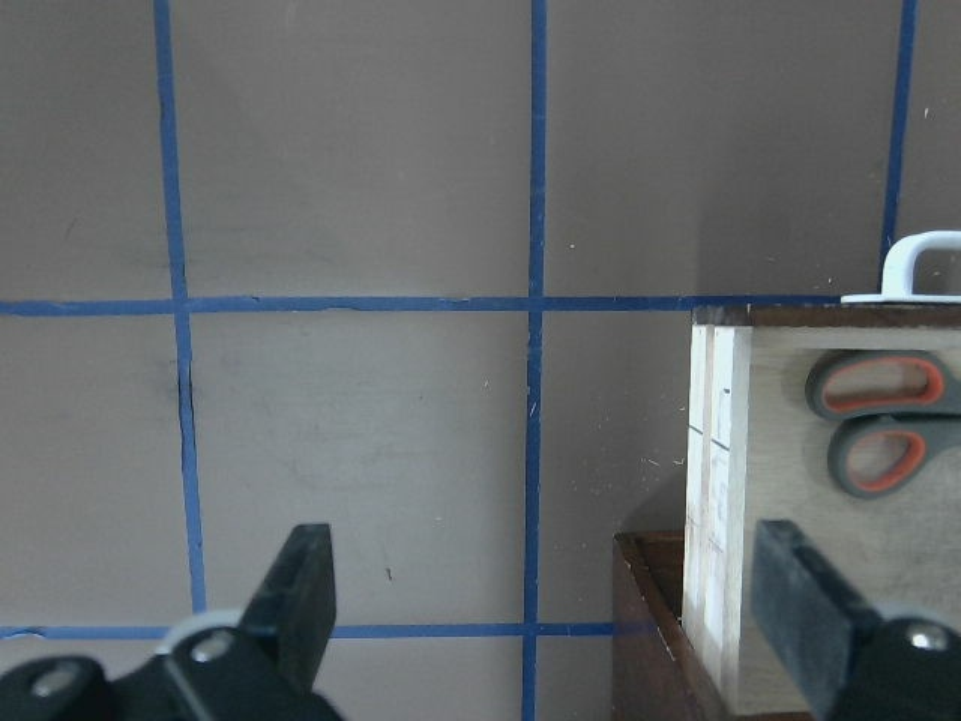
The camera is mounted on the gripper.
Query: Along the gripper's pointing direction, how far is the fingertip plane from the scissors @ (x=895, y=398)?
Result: About 21.1 cm
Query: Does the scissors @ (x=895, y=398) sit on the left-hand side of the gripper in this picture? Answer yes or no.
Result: No
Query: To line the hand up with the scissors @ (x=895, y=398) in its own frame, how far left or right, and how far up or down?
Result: 19.5 cm to the right, 2.5 cm down
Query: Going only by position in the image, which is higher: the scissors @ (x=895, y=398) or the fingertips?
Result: The scissors @ (x=895, y=398)
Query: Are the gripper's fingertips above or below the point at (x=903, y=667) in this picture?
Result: Above
